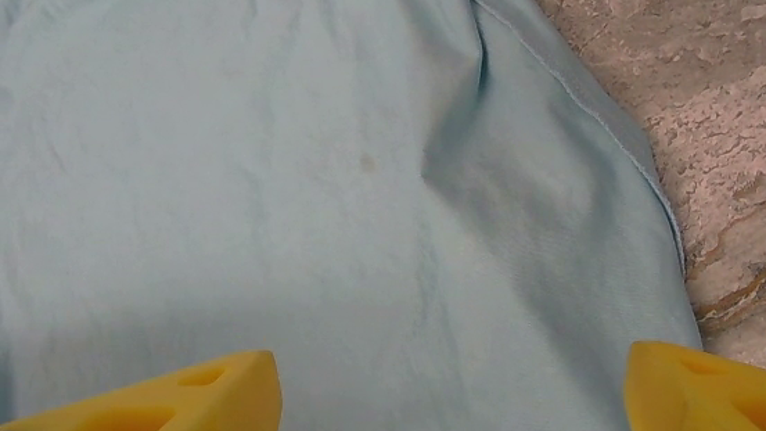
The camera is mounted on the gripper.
- the t-shirt at column 302, row 132 ahead of fingertips along the tool axis: 6.9in
- the t-shirt at column 302, row 132 left-right relation to gripper: left
